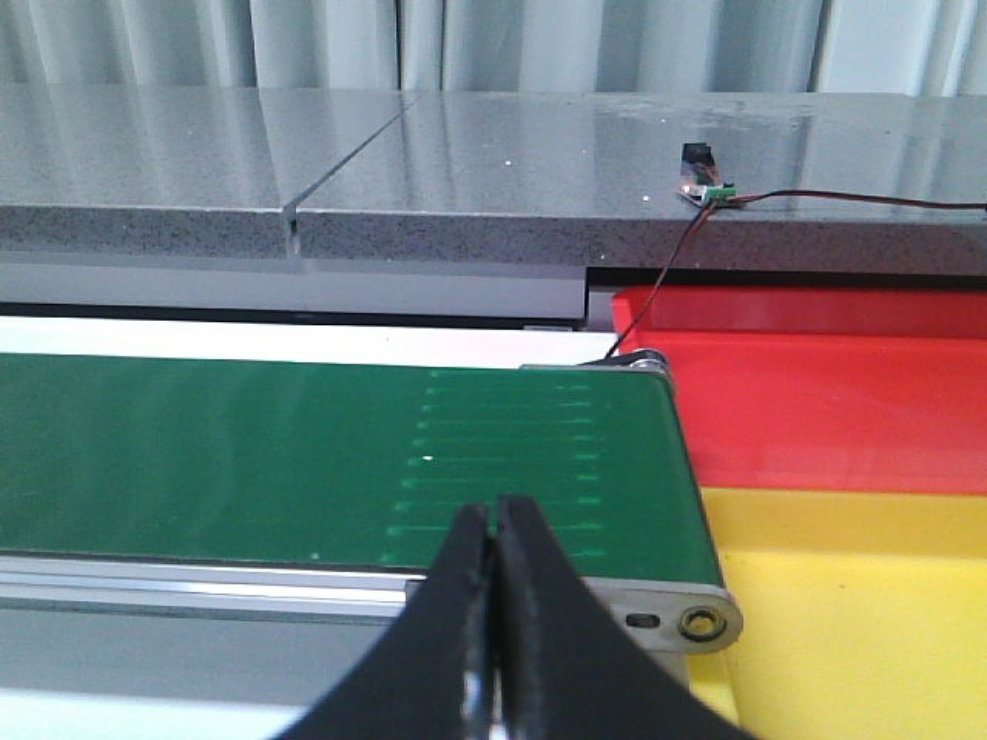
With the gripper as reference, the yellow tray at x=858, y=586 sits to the right.
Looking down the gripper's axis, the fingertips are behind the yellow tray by 0.193m.
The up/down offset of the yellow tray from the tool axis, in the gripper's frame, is 0.151m down.
